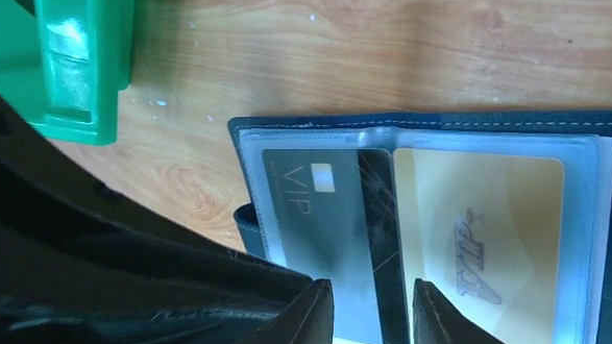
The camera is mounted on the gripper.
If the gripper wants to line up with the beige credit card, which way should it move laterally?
right
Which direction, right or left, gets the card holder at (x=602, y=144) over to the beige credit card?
left
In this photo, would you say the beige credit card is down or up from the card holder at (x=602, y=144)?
down
